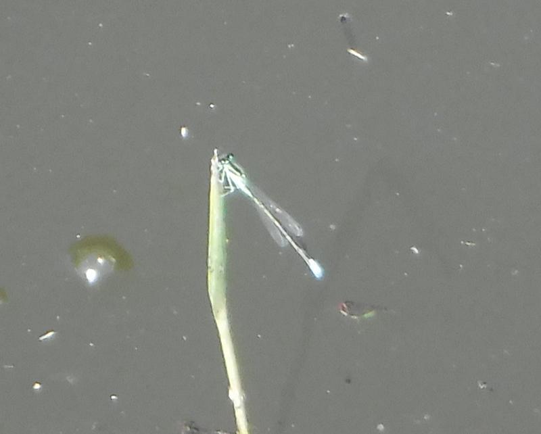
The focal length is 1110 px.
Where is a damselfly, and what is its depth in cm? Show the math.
Pixel: (267, 211)
Endpoints: (220, 157), (322, 276)
Size in the image = sqrt((322 - 220)^2 + (276 - 157)^2) = 157 px
Actual size: about 2.9 cm
Depth = focal length * actual size / size in the image = 1110 * 2.9 / 157 = 20.5 cm
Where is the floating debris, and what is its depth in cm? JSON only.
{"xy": [351, 37], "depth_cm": 20.5}
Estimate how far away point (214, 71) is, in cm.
20.7
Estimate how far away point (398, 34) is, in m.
0.205
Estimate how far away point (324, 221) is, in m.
0.207
